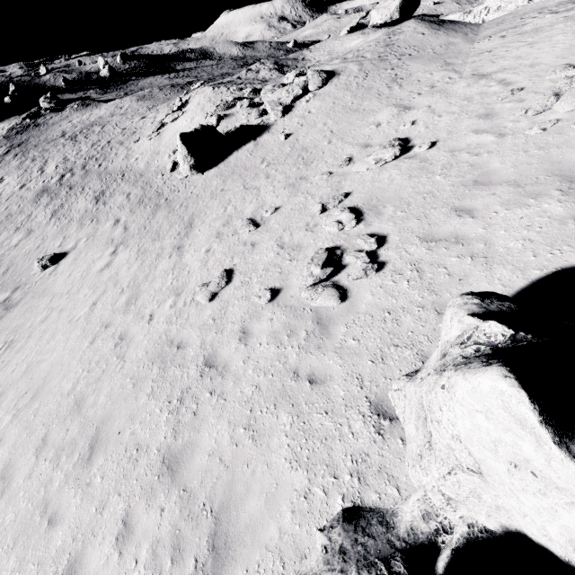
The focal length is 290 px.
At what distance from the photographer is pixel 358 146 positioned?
39.6ft

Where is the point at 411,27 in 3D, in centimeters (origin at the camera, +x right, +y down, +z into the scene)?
(829, -1733, 1916)

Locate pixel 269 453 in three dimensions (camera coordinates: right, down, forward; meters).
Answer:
(-0.30, 2.84, 4.92)

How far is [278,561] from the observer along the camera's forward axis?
153 inches

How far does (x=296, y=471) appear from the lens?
4551mm

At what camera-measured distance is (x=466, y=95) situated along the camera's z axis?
11.2 meters

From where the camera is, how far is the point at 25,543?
5.70 meters

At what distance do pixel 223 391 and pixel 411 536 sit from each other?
4120mm

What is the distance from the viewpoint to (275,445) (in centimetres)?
498

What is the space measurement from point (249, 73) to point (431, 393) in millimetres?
33790

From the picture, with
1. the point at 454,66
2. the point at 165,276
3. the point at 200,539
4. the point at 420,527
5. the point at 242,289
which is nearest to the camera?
the point at 420,527

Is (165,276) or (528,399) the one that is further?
(165,276)

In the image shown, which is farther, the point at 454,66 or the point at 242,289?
the point at 454,66

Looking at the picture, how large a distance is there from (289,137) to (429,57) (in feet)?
30.3

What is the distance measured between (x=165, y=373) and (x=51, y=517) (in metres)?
3.37

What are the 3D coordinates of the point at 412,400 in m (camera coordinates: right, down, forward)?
(1.78, 1.61, 4.09)

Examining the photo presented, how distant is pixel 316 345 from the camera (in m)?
6.03

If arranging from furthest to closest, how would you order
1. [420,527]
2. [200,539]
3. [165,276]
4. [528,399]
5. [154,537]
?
[165,276] > [154,537] > [200,539] > [420,527] > [528,399]

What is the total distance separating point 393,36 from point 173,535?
27.5 m

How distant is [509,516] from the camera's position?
2.70 m

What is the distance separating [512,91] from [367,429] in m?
11.8

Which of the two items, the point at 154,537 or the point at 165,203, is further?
the point at 165,203

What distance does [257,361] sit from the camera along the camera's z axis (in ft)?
21.1
